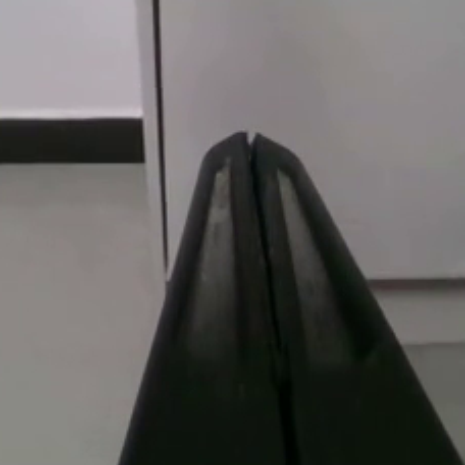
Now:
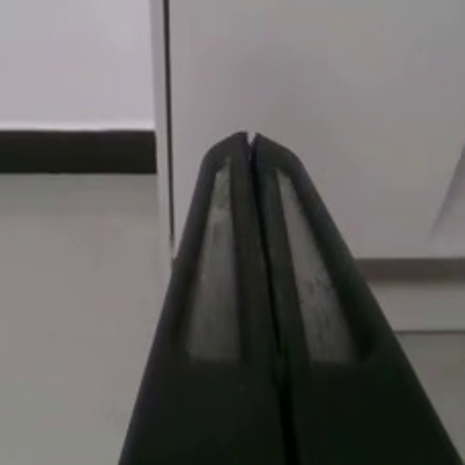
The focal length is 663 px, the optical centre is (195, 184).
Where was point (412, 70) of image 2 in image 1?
[451, 89]
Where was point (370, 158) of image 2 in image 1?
[393, 182]
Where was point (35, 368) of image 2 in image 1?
[16, 390]
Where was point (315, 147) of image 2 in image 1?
[330, 172]
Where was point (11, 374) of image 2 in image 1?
out of view
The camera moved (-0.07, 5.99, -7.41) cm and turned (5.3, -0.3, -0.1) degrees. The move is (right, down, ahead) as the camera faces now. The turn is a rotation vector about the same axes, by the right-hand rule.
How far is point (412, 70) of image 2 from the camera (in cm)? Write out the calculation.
Same point in image 1: (451, 89)
Lens distortion: small
Without the rotation = (451, 89) rotated by (-5.3, 0.3, 0.1) degrees = (453, 151)
Disparity in y = 151 - 70 = 81 px
Pixels from centre = 151 - 184 = -33 px
Depth = (focal length · move down - pixels from centre · move ahead) / disparity = (663 · 5.99 - (-33) · (-7.41)) / 81 = (3971.37 - 244.53) / 81 = 3726.84 / 81 = 46.0 cm
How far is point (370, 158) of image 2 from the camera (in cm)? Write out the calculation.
Same point in image 1: (393, 182)
Lens distortion: small
Without the rotation = (393, 182) rotated by (-5.3, 0.3, 0.1) degrees = (398, 244)
Disparity in y = 244 - 158 = 86 px
Pixels from centre = 244 - 184 = 60 px
Depth = (focal length · move down - pixels from centre · move ahead) / disparity = (663 · 5.99 - 60 · (-7.41)) / 86 = (3971.37 - (-444.6)) / 86 = 4415.97 / 86 = 51.3 cm
